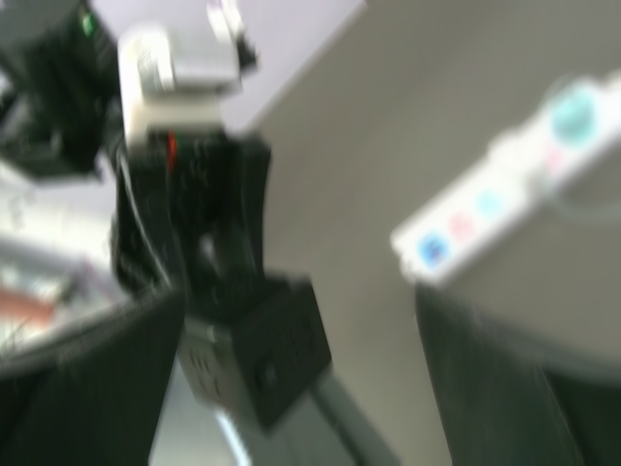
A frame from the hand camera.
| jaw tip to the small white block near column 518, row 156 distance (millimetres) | 343 |
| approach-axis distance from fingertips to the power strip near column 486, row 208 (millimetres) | 228 |
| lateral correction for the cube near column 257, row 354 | left |
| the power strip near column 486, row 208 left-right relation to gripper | right |
